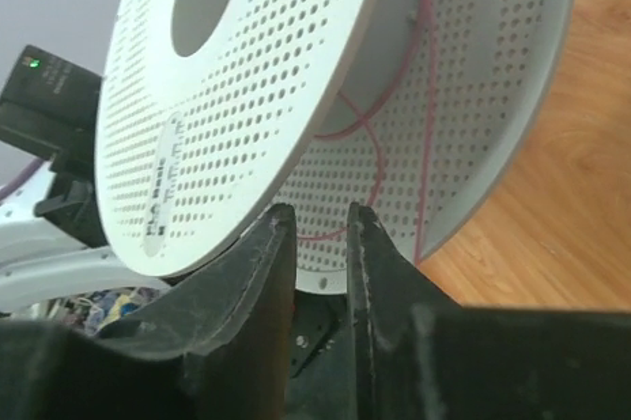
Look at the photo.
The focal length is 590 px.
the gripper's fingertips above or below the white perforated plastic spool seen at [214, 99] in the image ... below
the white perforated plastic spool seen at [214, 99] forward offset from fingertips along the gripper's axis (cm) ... 3.7
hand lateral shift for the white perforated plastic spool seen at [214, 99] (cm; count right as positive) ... -3.0
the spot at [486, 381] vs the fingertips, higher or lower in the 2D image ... lower
